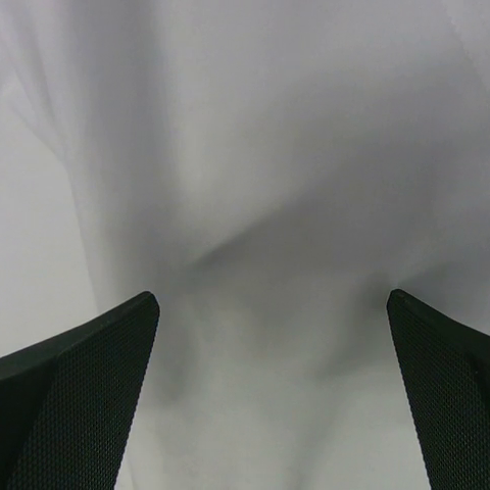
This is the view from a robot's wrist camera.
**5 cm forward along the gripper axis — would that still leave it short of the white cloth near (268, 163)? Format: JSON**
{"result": false}

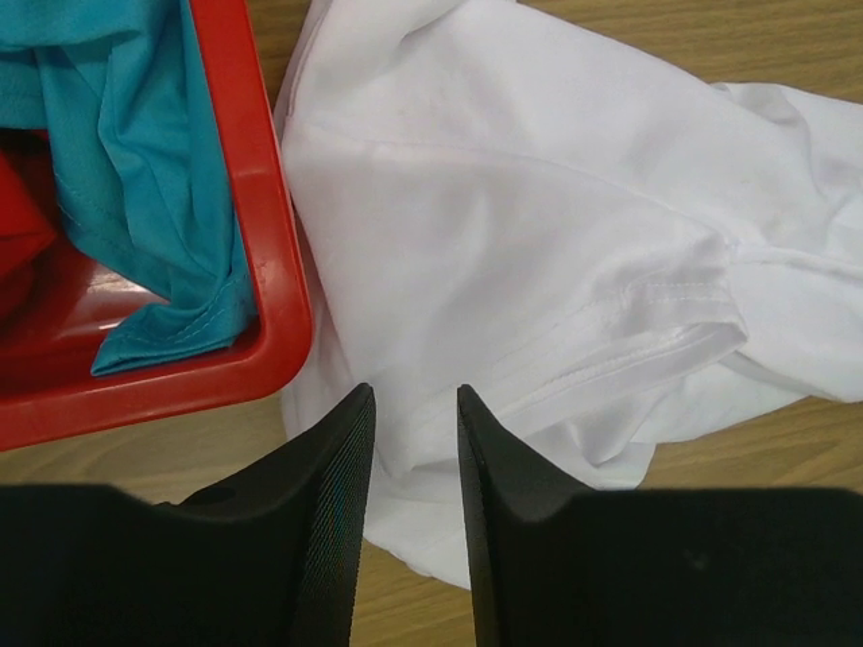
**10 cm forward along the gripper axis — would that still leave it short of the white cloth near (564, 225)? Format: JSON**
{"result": false}

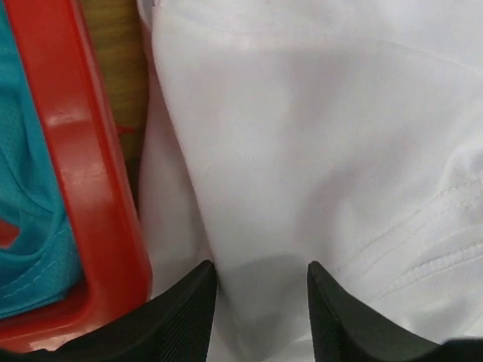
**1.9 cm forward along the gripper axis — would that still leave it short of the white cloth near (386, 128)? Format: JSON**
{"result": true}

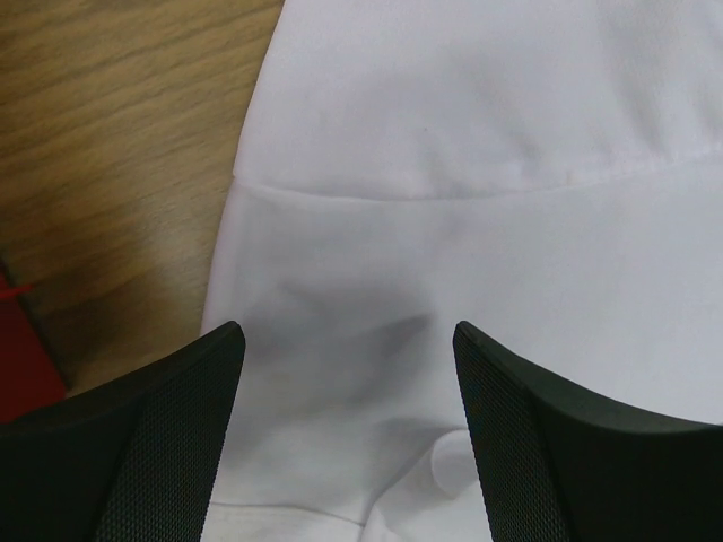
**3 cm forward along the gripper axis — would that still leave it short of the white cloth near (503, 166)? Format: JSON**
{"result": true}

